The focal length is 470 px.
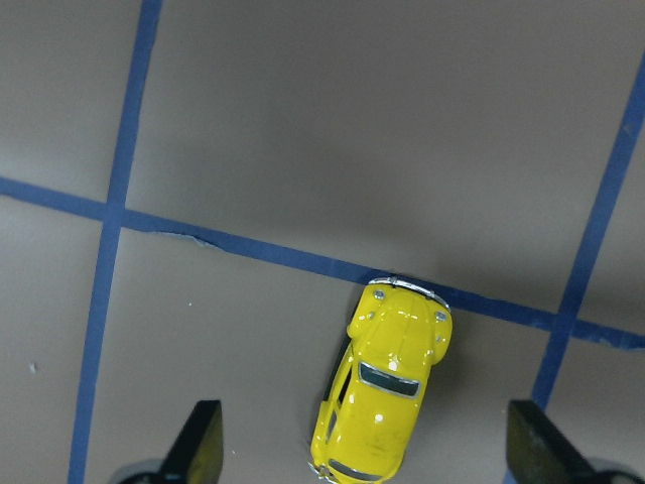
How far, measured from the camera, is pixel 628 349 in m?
0.231

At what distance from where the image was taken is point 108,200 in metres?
0.236

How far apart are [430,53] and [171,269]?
16.5 cm

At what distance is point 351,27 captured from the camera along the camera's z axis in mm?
216

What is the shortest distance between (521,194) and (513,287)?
0.046 metres

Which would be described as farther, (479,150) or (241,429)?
(241,429)

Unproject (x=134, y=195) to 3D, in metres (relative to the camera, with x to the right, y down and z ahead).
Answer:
(-0.097, -0.023, 0.235)

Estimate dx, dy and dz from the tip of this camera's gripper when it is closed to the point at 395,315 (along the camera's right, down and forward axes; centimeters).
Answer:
(1.9, -2.6, 4.7)

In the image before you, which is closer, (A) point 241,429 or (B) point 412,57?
(B) point 412,57

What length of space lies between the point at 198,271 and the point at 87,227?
6.1cm

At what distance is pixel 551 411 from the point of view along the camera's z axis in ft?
0.785

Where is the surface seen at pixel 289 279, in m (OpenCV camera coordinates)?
(-0.019, 0.020, 0.237)

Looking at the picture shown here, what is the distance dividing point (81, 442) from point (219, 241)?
0.463 ft

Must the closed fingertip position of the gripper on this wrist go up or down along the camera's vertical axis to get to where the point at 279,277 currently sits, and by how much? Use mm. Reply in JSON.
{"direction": "up", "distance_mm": 40}

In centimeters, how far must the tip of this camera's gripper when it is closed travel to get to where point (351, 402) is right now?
4.9

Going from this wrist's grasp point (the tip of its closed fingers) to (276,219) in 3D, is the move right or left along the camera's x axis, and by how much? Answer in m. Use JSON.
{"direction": "left", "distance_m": 0.037}

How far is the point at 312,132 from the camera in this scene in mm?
225

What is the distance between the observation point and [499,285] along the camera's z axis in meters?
0.230

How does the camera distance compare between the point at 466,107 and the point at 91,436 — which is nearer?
the point at 466,107

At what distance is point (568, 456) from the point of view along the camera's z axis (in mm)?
112

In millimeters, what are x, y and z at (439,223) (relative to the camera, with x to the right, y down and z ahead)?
(55, -9, 227)

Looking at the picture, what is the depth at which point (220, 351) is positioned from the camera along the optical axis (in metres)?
0.245

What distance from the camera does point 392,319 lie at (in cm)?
20.8

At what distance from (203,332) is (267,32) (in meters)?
0.152

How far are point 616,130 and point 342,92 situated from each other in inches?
5.06
